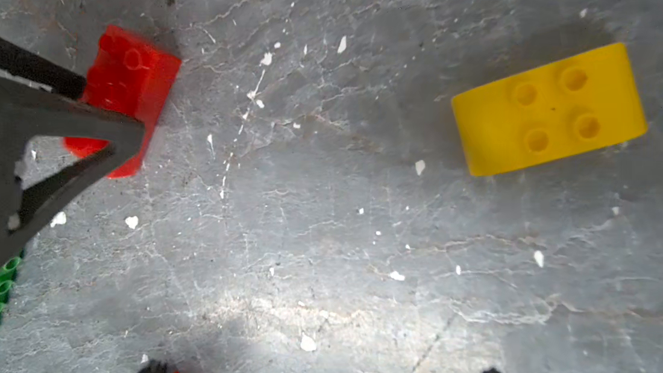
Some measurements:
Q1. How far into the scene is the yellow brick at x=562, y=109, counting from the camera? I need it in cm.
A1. 14.4cm.

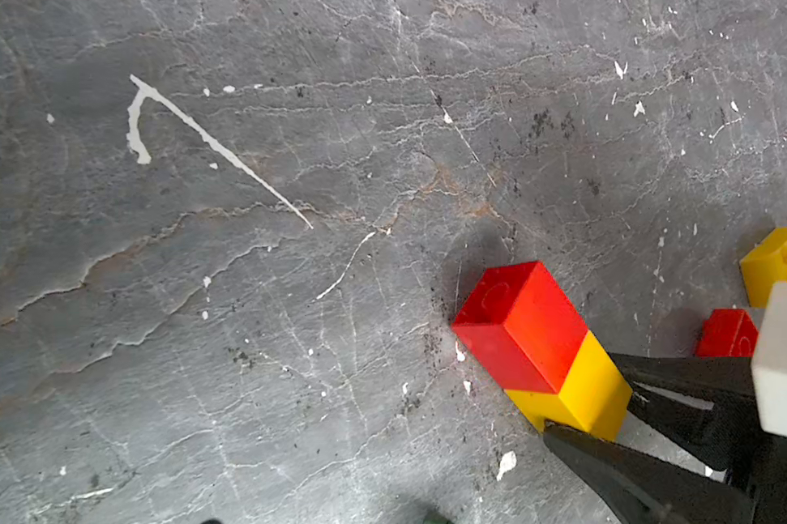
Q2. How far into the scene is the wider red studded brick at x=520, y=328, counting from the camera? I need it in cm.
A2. 20.2cm.

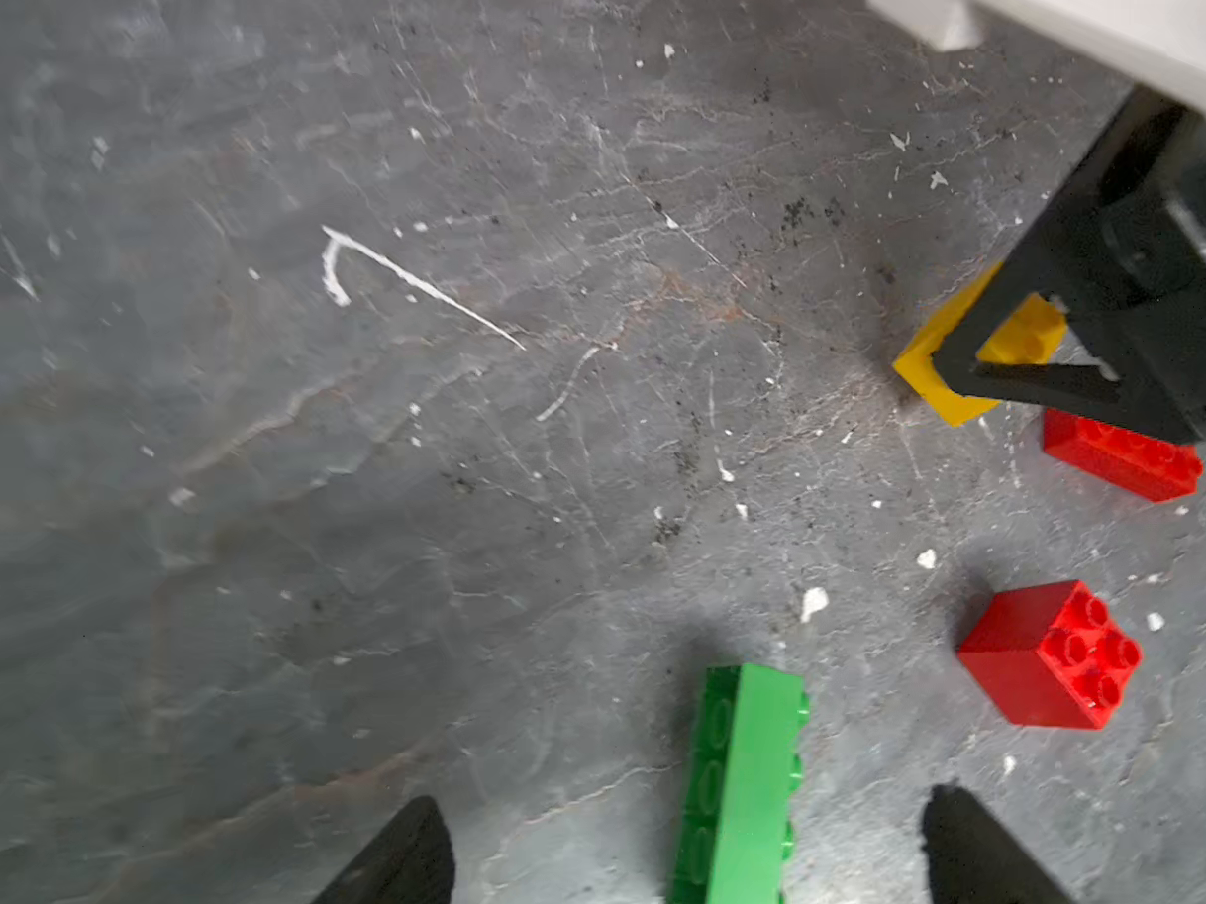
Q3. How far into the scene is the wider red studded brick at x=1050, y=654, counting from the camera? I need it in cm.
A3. 20.7cm.

